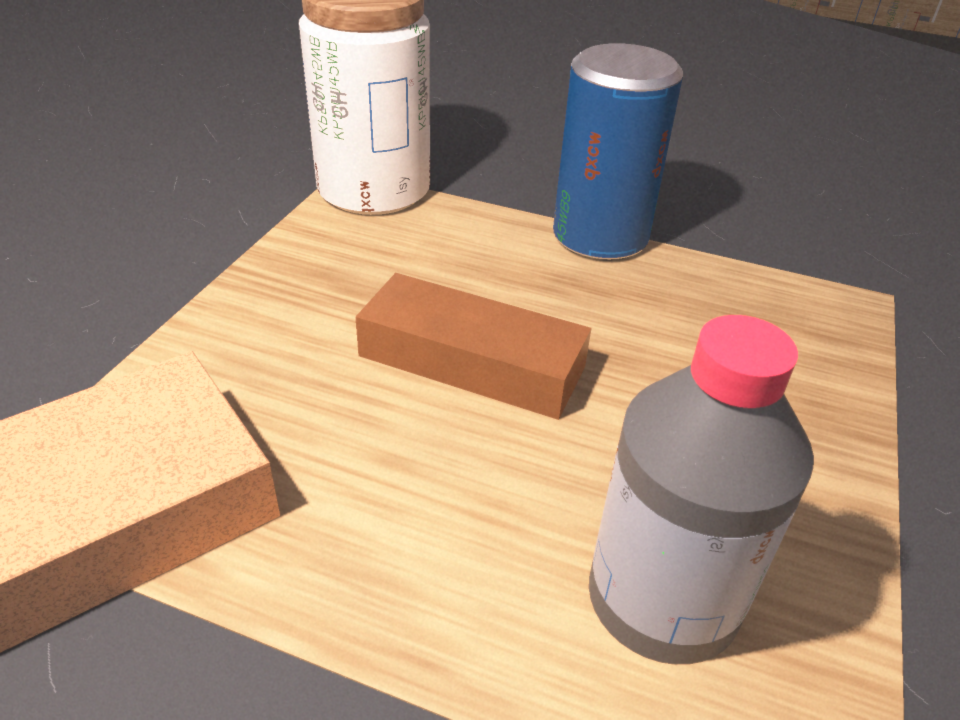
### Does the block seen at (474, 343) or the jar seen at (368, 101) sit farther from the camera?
the jar

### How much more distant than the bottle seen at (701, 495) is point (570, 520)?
11 cm

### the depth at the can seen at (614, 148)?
47 cm

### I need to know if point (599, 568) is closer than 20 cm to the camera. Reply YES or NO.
NO

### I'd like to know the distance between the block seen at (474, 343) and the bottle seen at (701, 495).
19 cm

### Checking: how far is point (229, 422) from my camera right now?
35 cm

